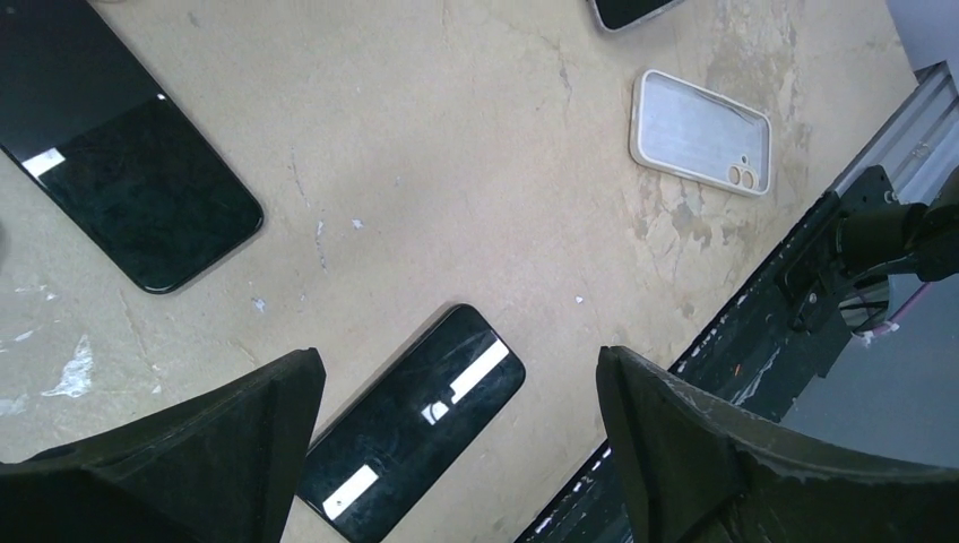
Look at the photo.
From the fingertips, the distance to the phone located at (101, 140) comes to 21.7 cm.
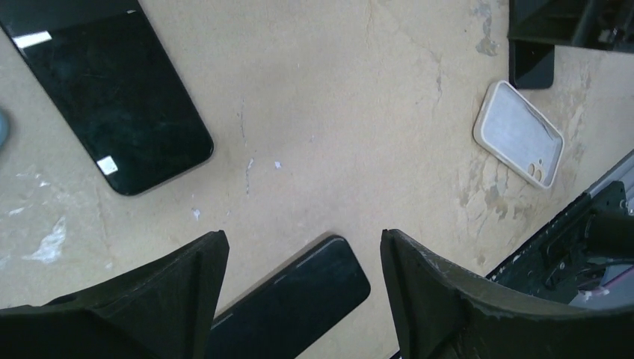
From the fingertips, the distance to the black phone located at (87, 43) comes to 17.7 cm.
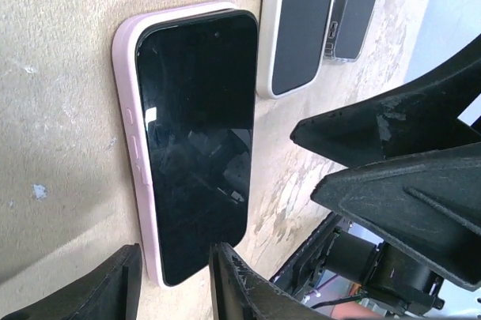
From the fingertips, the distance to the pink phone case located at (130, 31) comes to 8.9 cm.
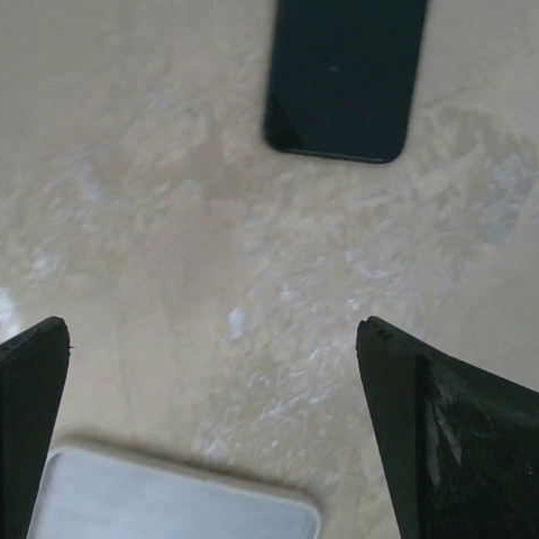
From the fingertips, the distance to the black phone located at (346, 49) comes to 16.1 cm.
